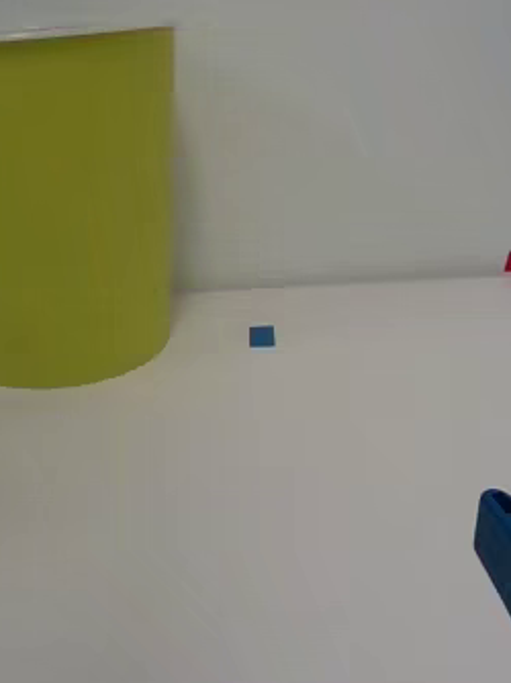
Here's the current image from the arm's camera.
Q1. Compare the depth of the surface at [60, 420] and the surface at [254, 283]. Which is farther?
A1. surface at [254, 283]

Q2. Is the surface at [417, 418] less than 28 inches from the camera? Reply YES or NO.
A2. YES

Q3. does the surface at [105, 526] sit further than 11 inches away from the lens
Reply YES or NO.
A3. YES

